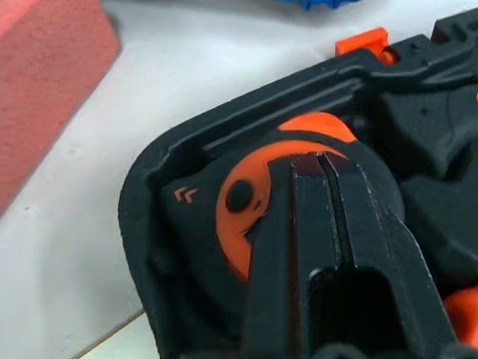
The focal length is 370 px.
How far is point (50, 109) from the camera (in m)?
0.135
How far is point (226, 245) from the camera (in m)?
0.096
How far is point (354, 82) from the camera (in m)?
0.135
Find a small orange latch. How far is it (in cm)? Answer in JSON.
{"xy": [373, 40], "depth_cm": 15.0}
